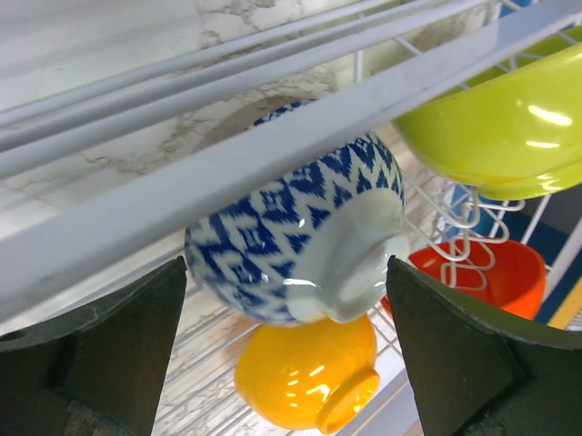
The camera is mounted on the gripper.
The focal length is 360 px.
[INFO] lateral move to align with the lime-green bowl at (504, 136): Right 0.09 m.
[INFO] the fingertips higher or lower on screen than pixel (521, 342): Higher.
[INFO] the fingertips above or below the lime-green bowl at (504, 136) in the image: Below.
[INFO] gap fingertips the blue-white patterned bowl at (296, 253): 0.03 m.
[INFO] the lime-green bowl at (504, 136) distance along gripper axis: 0.03 m.
